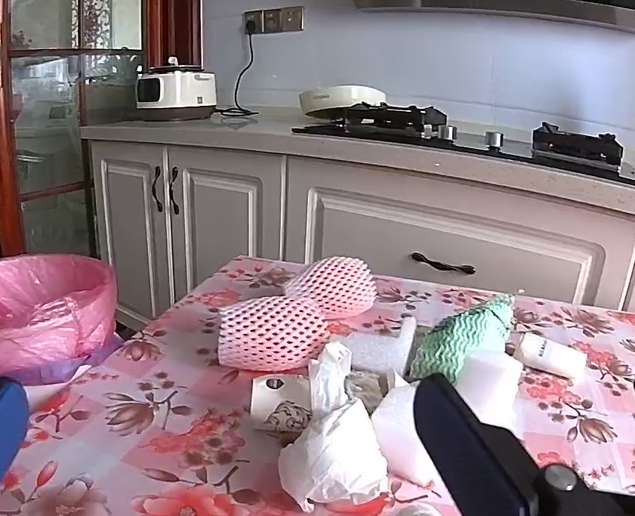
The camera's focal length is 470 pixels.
Is it the spot at column 363, row 35 or the spot at column 84, row 448 that's closer to the camera? Answer in a sentence.
The spot at column 84, row 448 is nearer the lens.

Is the spot at column 215, row 431 farther from the camera than the spot at column 43, row 247? (yes/no)
No

Of the spot at column 520, row 484 and the spot at column 126, row 149, which one is farther from the camera? Tell me briefly.
Looks like the spot at column 126, row 149.

Estimate the distance that separates the spot at column 520, row 484 and the spot at column 84, row 448. (Unit: metres) Tell me briefly.
Estimated: 0.4 m.

how far between the spot at column 43, row 247 and the spot at column 215, row 431
(Unit: metres) Tell me briefly.
Approximately 1.4 m.

If you measured straight from the spot at column 126, row 149 to the spot at column 363, row 35 with a ruler, what would you get (metres)? Tell me briefly.
About 0.8 m, straight-line.

the depth at the spot at column 414, row 26 (metres)? Tell me briefly.
Close to 1.3 m.

